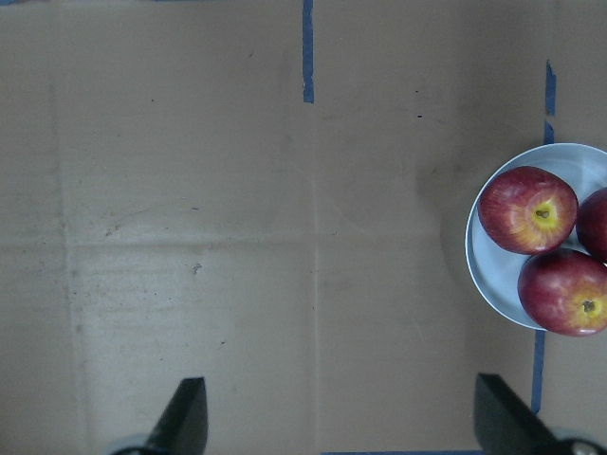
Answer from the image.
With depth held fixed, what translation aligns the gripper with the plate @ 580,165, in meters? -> right 0.253 metres and up 0.091 metres
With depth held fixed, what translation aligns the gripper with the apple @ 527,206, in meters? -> right 0.174 metres and up 0.055 metres
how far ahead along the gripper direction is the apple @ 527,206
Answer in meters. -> 0.219 metres
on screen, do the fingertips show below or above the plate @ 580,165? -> below
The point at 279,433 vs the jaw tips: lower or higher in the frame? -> lower
